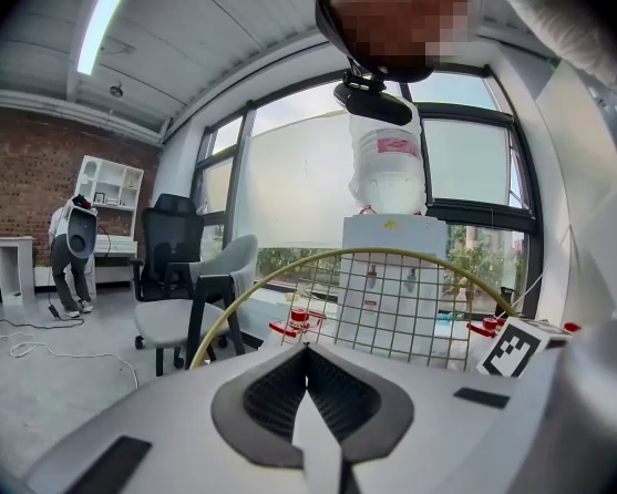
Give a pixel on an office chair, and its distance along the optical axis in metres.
(182, 292), 0.847 m
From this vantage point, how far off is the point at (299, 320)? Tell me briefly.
The depth is 0.522 m.
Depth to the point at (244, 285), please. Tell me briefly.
0.551 m.
